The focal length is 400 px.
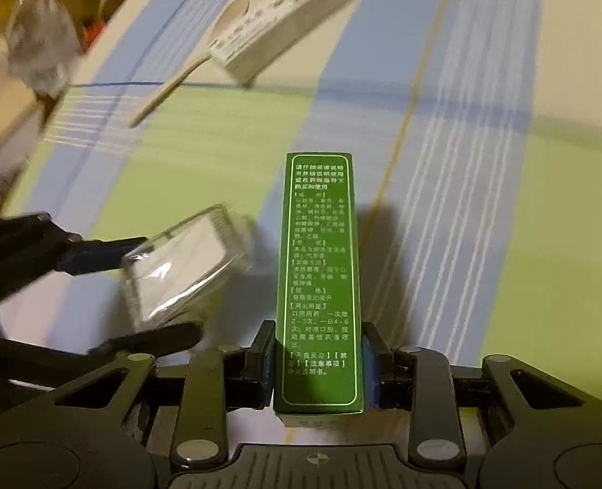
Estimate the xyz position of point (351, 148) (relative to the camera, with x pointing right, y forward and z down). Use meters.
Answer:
(0.031, 0.249, -0.060)

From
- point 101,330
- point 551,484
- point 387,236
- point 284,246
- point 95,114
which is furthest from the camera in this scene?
point 95,114

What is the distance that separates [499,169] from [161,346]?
0.667ft

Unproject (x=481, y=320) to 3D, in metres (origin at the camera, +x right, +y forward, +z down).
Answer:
(0.089, 0.188, 0.038)

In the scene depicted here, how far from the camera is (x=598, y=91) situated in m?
0.20

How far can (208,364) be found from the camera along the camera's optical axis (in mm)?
93

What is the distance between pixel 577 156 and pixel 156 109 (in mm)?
325

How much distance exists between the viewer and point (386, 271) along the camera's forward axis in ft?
0.71

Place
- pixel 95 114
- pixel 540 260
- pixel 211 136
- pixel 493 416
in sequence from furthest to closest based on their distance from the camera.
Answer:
pixel 95 114 > pixel 211 136 > pixel 540 260 > pixel 493 416

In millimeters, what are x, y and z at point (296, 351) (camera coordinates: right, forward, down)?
(-2, 121, 32)

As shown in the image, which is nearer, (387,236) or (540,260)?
(540,260)

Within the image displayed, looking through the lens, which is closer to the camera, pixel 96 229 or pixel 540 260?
pixel 540 260

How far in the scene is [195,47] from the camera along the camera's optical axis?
34.4cm

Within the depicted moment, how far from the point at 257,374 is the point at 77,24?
1.26 m

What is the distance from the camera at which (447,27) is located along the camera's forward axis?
0.26m

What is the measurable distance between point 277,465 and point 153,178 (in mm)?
285

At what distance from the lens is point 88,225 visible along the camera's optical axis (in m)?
0.31

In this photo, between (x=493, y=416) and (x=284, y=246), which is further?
(x=284, y=246)

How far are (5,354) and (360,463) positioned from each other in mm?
162

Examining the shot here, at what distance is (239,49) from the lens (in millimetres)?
281

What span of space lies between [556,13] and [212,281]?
300 millimetres

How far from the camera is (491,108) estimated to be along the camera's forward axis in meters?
0.22

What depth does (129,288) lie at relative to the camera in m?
0.20
